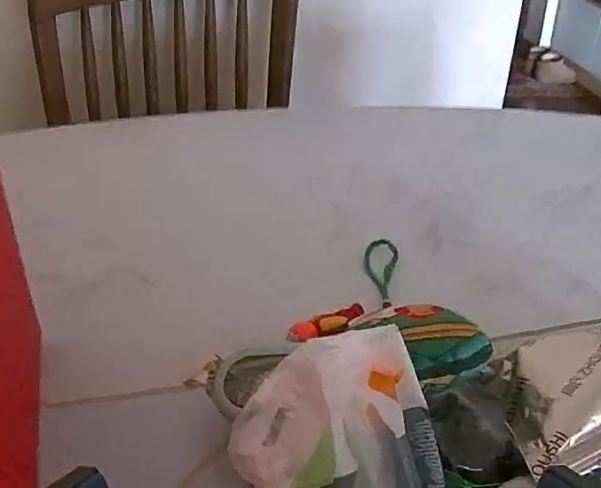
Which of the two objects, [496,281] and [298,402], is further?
[496,281]

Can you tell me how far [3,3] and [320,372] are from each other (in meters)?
1.074

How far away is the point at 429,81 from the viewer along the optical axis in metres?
1.356

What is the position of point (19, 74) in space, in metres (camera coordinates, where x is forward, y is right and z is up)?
(1.102, -0.505, 0.316)

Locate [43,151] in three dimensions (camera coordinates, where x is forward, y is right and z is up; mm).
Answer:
(497, -202, 76)

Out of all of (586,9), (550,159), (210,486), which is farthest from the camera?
(586,9)

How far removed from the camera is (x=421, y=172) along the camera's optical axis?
49.0cm

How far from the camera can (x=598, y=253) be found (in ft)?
1.376

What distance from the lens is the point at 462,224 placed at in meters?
0.437

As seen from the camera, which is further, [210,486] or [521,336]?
[521,336]

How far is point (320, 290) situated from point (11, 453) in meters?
0.200

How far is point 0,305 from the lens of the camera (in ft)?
0.821

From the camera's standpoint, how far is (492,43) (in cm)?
134.1

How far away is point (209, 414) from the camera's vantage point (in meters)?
0.297

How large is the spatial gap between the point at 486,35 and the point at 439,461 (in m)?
1.245

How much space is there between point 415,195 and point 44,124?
2.997ft

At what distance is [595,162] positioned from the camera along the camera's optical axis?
528mm
